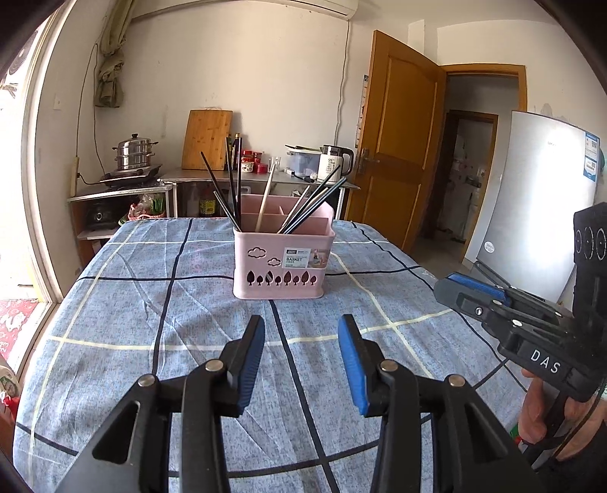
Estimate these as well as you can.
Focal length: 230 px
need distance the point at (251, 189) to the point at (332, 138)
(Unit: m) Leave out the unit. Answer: 0.75
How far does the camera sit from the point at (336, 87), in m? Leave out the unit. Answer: 1.42
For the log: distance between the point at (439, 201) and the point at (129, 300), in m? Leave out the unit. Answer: 3.64
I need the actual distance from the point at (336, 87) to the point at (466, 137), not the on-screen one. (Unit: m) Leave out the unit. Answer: 2.52
